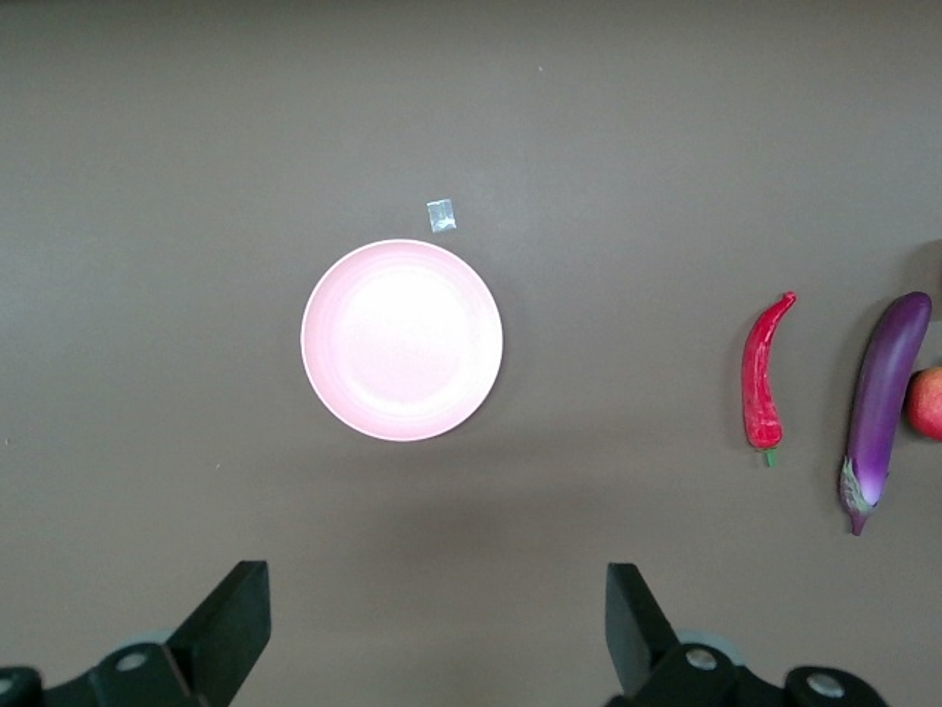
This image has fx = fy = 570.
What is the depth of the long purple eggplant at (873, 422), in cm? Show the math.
Real size ≈ 22.8 cm
Edges: (849, 515), (908, 293)
Size in the image = √((908 − 849)² + (515 − 293)²) = 230 px
Depth = focal length × real size / size in the image = 570 × 22.8 / 230 = 56.5 cm
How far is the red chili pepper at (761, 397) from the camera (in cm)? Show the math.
Real size ≈ 14.4 cm
Edges: (757, 448), (771, 305)
Size in the image = √((771 − 757)² + (448 − 305)²) = 144 px
Depth = focal length × real size / size in the image = 570 × 14.4 / 144 = 57.0 cm
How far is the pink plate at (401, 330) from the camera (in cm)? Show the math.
Real size ≈ 19.6 cm
Edges: (305, 316), (499, 364)
Size in the image = √((499 − 305)² + (364 − 316)²) = 200 px
Depth = focal length × real size / size in the image = 570 × 19.6 / 200 = 55.9 cm
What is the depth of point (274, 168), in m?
0.567
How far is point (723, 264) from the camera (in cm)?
57.1
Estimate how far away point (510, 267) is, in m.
0.573
